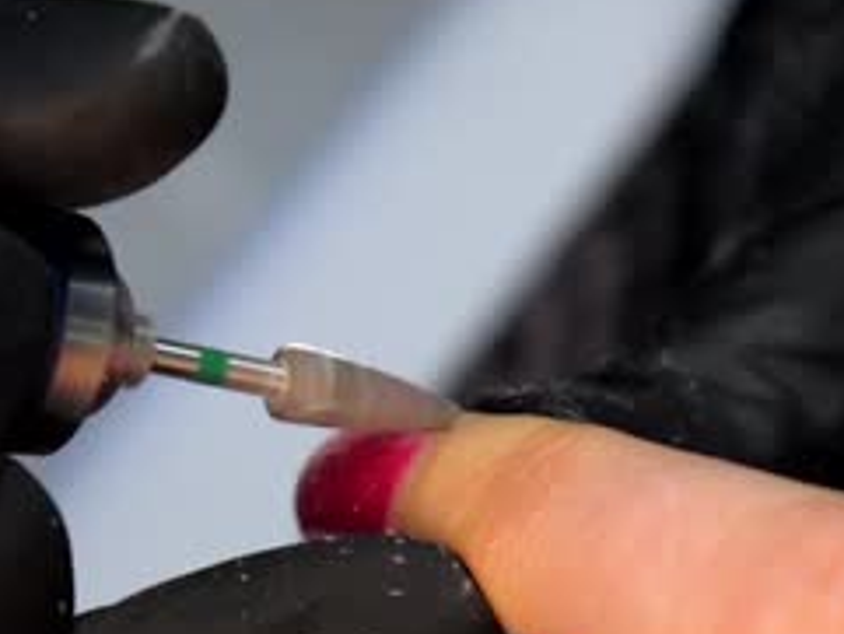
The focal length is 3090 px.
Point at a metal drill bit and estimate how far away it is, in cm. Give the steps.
Location: (309, 387)
Endpoints: (155, 355), (457, 415)
Apparent size = sqrt((457 - 155)^2 + (415 - 355)^2) = 308 px
Actual size: about 2.6 cm
Depth = focal length * actual size / apparent size = 3090 * 2.6 / 308 = 26.1 cm
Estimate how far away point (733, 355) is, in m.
0.31
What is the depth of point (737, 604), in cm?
23.6
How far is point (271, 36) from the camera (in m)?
0.35
